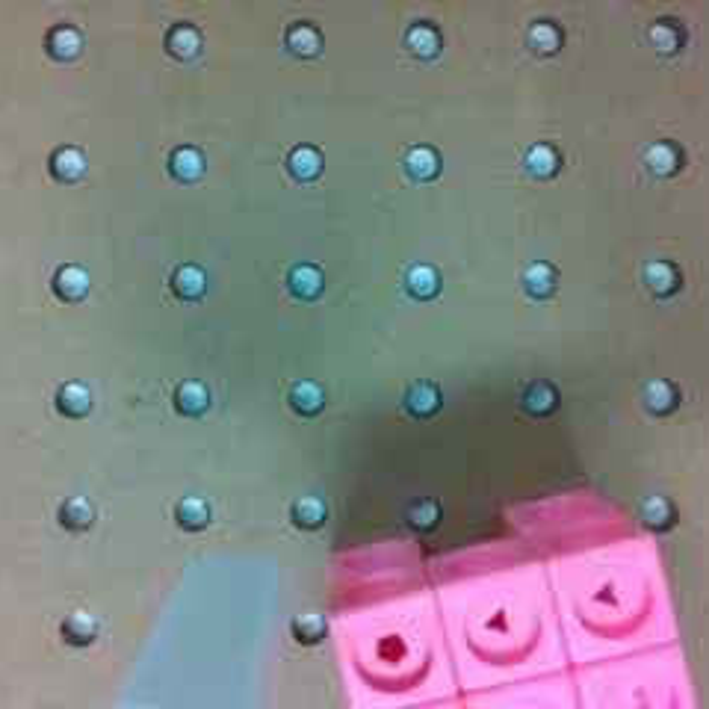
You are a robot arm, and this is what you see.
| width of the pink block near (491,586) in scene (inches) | 0.8 |
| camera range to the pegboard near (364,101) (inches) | 7.5 |
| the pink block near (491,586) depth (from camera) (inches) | 6.2 |
